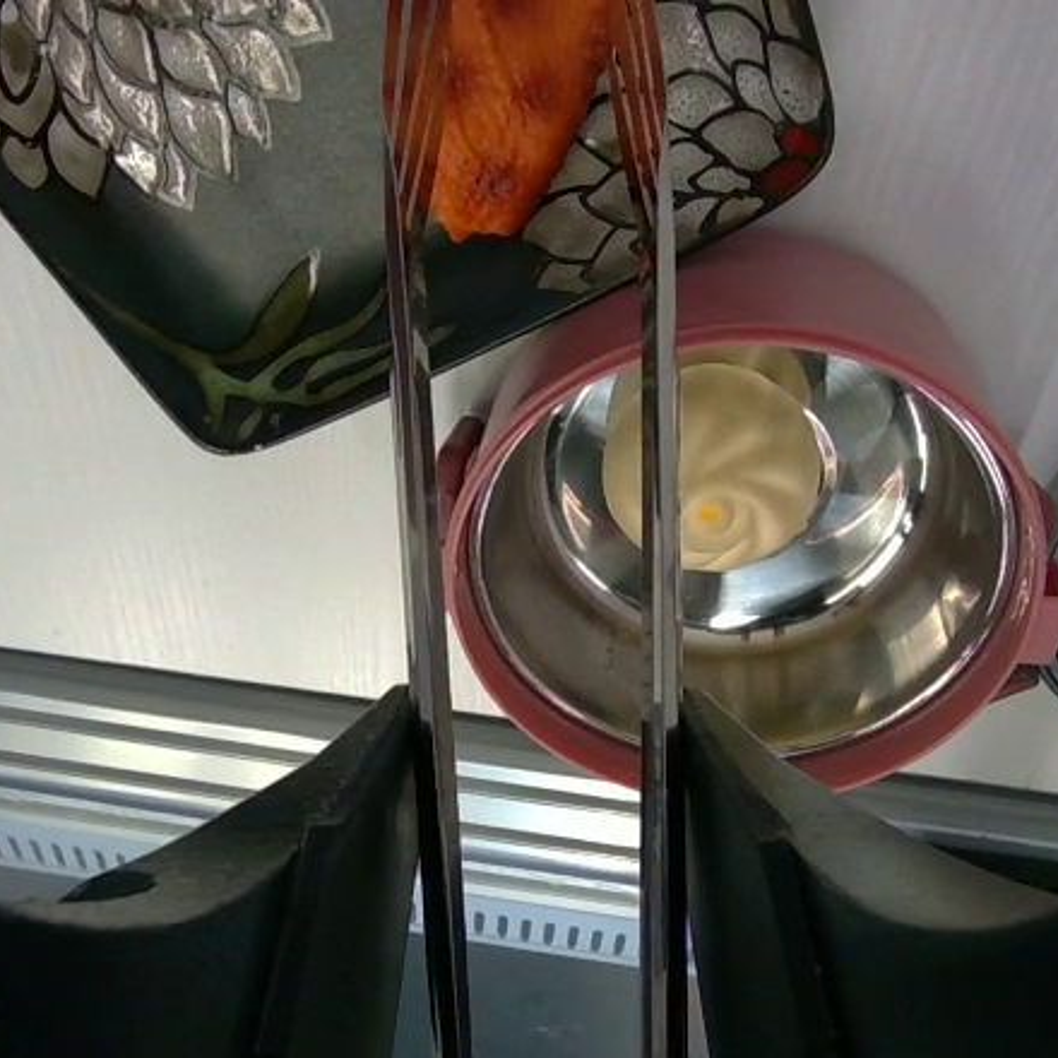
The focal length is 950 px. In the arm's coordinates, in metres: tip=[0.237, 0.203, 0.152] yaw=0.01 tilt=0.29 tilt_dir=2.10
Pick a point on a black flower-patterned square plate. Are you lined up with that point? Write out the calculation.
Black flower-patterned square plate: pixel (181, 150)
Spot straight below the gripper: (616, 394)
Gap right in the picture ≈ -0.111 m
Gap up in the picture ≈ 0.056 m
Picture right, in the arm's axes = (cos(yaw), sin(yaw)) = (cos(0.01), sin(0.01)) = (1.000, 0.010)
Picture up, in the arm's axes = (-sin(yaw), cos(yaw)) = (-0.010, 1.000)
Move = gap right × picture right + gap up × picture up = -0.111 × (1.000, 0.010) + 0.056 × (-0.010, 1.000) = (-0.112, 0.055) m
Goal = tip + move = (0.237, 0.203) + (-0.112, 0.055) = (0.125, 0.258) m
Distance to move = √((-0.112)² + 0.055²) = 0.125 m
Lined up (within 0.02 m)? 0.125 ≥ 0.02, so no
